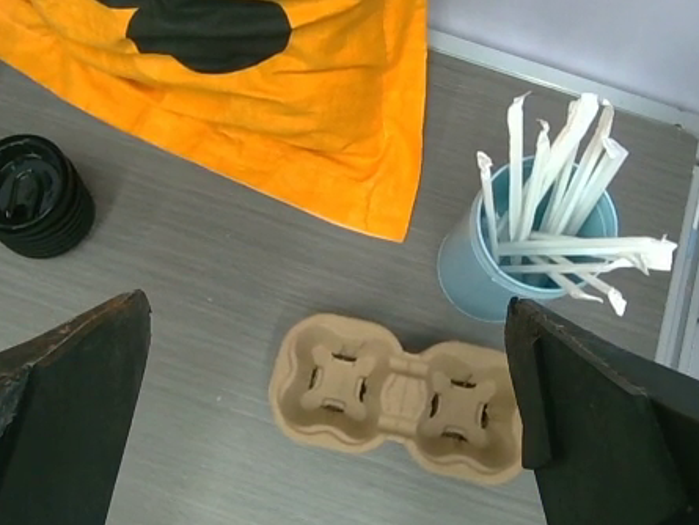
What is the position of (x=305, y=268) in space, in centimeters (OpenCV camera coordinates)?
(-4.3, 0.5, 59.4)

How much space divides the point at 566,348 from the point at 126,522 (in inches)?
20.75

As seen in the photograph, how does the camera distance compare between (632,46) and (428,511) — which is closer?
(428,511)

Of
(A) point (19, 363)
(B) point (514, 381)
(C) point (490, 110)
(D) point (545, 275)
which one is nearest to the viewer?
(A) point (19, 363)

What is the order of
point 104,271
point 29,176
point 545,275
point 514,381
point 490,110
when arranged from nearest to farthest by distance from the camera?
point 514,381 → point 545,275 → point 29,176 → point 104,271 → point 490,110

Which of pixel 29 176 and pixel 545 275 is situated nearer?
pixel 545 275

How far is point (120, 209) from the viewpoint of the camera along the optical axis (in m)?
0.598

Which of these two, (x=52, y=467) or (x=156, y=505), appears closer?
(x=52, y=467)

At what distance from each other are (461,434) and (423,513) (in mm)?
80

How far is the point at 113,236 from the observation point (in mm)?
592

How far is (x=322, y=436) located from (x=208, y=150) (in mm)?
302

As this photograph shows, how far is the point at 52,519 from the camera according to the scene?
100 mm

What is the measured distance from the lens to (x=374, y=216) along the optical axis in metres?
0.604

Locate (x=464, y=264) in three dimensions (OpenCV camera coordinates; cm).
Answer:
(9.3, 0.1, 50.5)

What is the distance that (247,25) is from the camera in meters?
0.476

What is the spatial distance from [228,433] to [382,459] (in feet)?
0.459

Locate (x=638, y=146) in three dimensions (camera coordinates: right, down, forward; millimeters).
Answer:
(306, -123, 651)

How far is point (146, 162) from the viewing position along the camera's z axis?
2.004ft

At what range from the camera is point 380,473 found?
1.821ft

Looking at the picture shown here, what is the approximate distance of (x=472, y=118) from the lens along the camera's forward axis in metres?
0.640

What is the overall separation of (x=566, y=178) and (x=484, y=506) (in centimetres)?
29.6

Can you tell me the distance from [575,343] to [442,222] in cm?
50.7

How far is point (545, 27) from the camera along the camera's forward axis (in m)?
0.619
